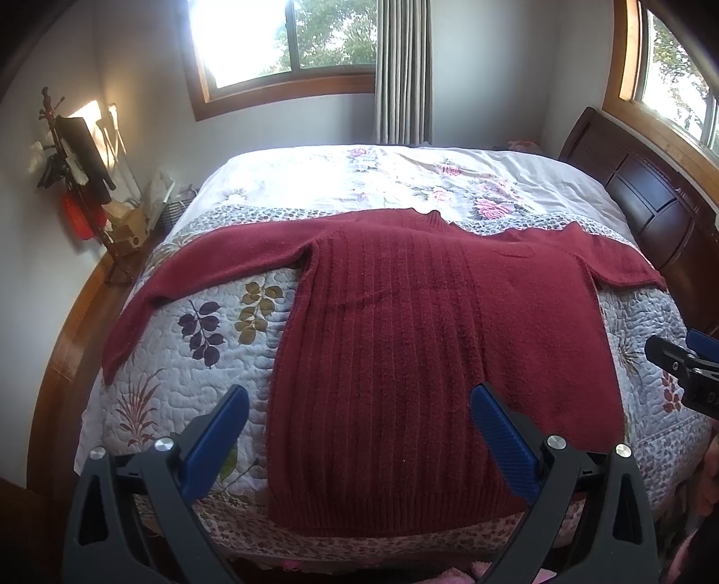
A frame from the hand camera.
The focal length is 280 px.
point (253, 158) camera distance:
117.8 cm
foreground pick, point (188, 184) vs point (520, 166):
Point (520, 166)
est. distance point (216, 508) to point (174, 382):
16.6 cm
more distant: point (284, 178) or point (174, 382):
Point (284, 178)
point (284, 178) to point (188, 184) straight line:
159.1 cm
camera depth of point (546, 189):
84.8 cm
